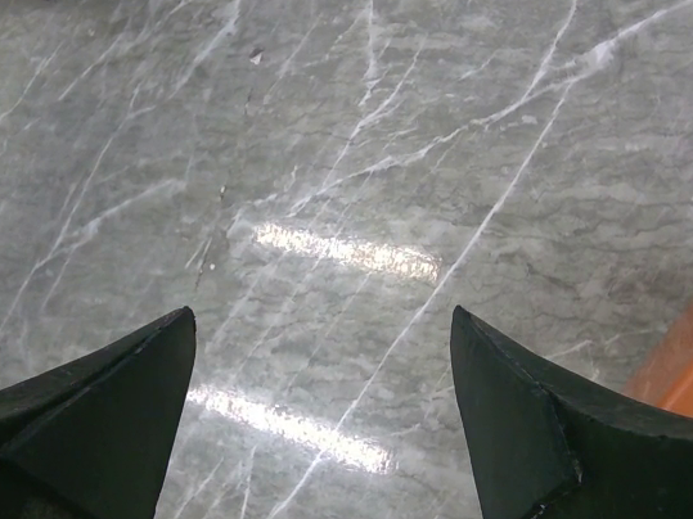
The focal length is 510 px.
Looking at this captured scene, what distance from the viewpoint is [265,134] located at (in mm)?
363

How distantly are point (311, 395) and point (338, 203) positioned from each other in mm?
125

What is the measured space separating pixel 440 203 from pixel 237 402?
0.611 feet

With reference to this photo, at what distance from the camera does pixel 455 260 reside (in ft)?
1.002

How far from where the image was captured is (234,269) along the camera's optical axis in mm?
354

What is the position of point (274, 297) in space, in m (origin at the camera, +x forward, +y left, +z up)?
(0.340, 0.049, -0.026)

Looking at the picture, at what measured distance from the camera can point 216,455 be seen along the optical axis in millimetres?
335

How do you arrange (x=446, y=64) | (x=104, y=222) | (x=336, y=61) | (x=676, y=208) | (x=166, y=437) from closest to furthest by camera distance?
(x=166, y=437) → (x=676, y=208) → (x=446, y=64) → (x=336, y=61) → (x=104, y=222)

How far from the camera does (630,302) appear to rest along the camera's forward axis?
27.2cm

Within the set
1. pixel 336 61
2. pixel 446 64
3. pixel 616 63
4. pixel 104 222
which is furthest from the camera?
pixel 104 222

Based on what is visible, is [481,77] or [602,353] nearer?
[602,353]

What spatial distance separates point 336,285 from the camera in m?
0.328

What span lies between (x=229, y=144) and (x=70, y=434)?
0.316 metres

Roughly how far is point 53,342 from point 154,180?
154 millimetres

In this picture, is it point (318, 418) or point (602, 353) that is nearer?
point (602, 353)

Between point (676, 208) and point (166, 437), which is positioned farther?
point (676, 208)

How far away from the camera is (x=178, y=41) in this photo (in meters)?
0.405

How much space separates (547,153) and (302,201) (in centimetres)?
15.6

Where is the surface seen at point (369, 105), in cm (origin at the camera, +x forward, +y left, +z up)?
(34.0, -1.5, 10.3)

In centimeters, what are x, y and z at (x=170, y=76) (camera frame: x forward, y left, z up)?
(40.1, 14.1, 14.7)

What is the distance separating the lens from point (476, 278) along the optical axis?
0.300 metres

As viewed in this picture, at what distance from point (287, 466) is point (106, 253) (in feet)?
0.713

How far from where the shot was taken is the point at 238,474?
328 millimetres
